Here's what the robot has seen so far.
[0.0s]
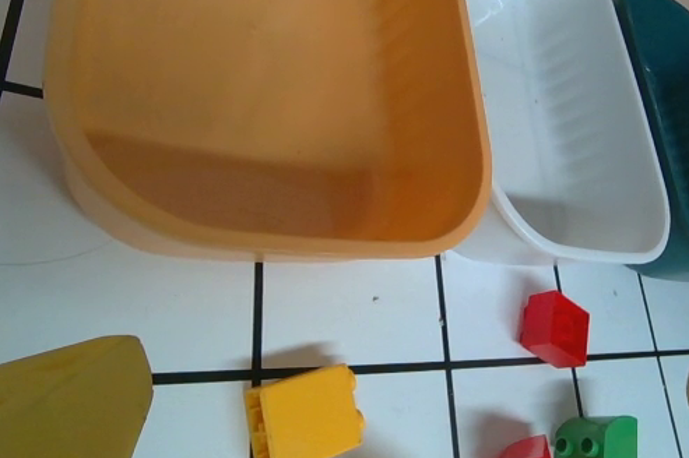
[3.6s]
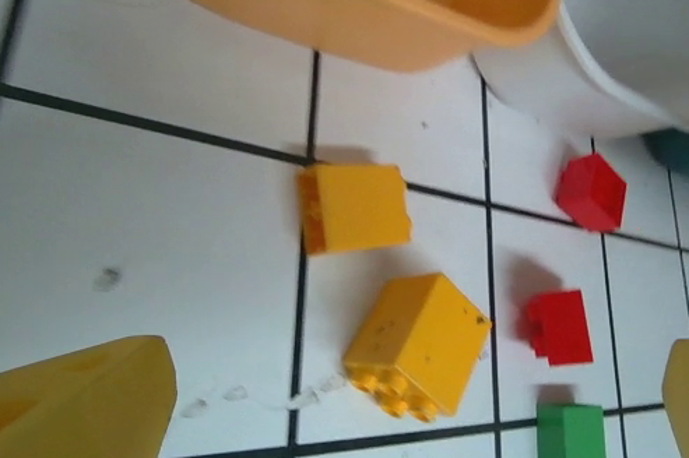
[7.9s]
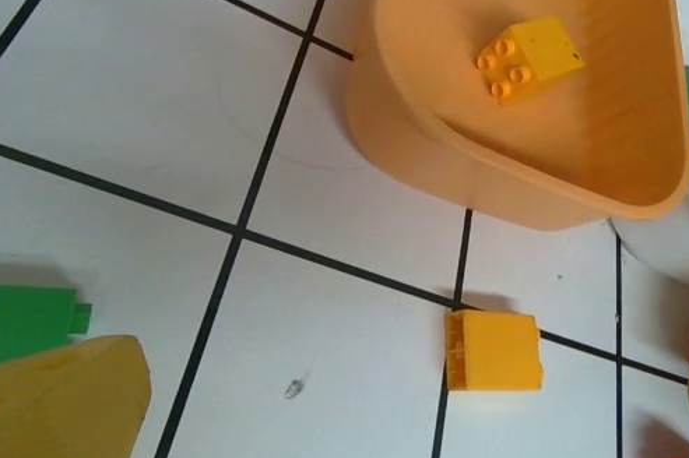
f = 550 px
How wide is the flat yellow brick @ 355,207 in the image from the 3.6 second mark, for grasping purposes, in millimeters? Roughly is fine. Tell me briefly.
Something like 41 mm.

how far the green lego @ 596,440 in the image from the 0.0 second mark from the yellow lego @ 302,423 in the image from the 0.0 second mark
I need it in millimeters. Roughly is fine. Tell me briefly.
Just about 162 mm.

